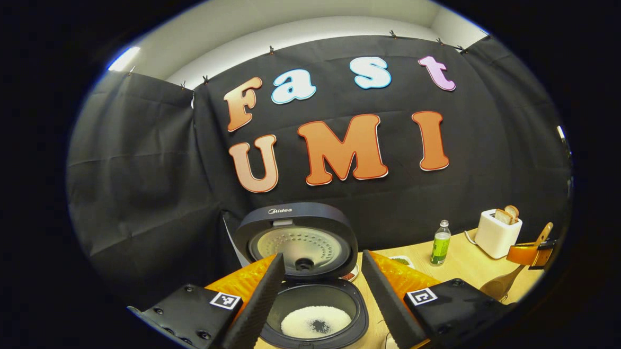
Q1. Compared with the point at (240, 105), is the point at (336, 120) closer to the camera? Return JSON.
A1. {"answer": true}

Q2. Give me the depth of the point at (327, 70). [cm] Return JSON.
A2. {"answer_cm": 68.8}

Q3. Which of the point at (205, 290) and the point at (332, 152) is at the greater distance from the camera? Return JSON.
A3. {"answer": "point at (332, 152)"}

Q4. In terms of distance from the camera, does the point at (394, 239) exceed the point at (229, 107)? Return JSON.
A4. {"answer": false}

